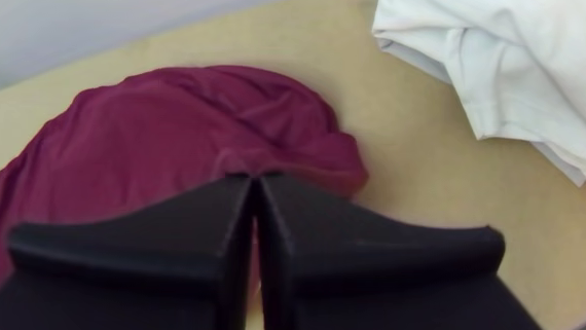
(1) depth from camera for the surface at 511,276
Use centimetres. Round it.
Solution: 25 cm.
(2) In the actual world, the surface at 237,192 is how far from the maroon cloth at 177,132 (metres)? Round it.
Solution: 0.29 m.
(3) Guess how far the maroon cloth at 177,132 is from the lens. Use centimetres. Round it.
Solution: 34 cm.
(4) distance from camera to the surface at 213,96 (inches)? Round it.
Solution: 14 in.
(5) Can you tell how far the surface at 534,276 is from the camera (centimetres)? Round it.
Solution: 25 cm.
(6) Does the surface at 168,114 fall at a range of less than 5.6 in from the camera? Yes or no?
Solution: No.
